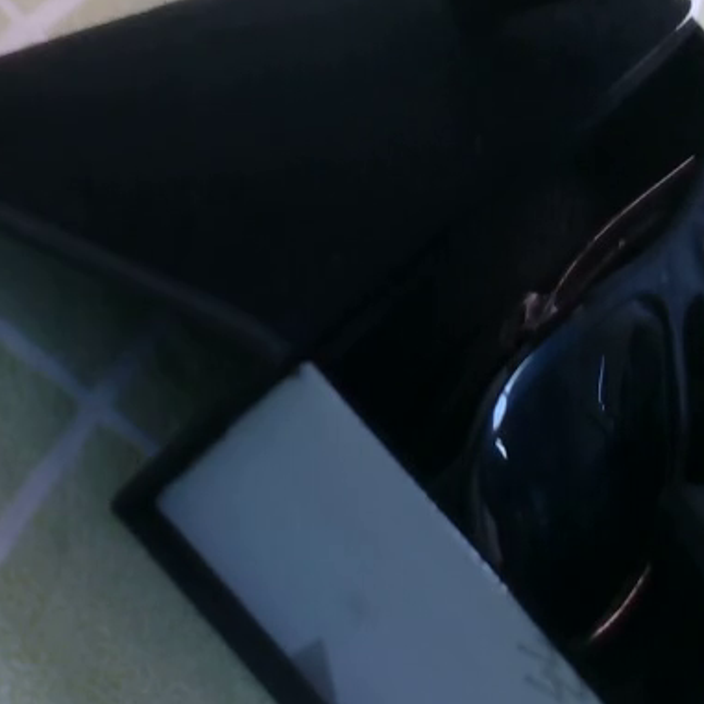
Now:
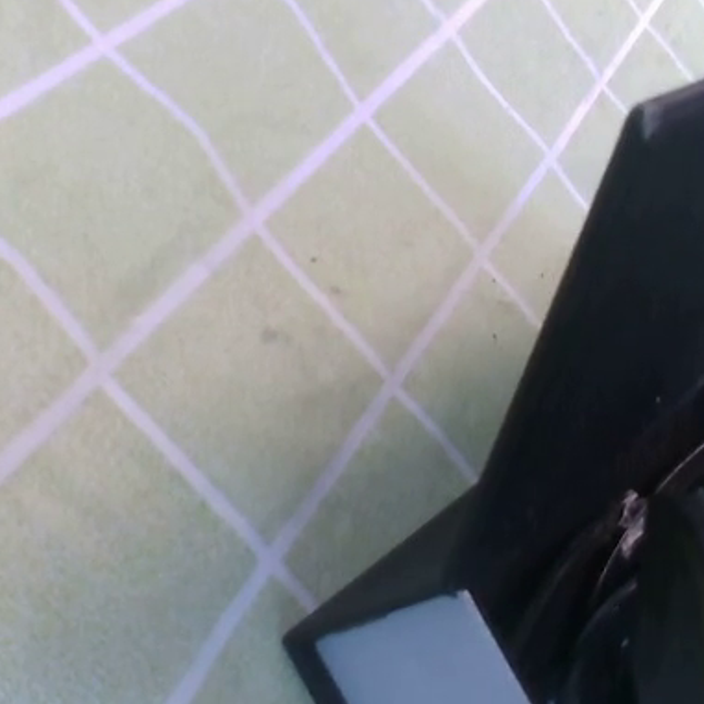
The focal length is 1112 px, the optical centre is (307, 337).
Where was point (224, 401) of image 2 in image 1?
hidden
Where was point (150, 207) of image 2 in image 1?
out of view
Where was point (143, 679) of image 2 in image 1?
out of view
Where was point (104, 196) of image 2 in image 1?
out of view
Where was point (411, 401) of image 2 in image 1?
hidden
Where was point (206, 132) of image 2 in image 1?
out of view
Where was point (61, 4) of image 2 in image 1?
out of view
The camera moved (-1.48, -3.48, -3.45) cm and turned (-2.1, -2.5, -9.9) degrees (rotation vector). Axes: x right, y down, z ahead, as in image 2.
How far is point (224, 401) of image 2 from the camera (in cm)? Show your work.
Same point in image 1: hidden, so can't triangulate
Depth ≈ 17.6 cm
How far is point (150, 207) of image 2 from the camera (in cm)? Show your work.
Same point in image 1: out of view, so can't triangulate
Depth ≈ 18.1 cm
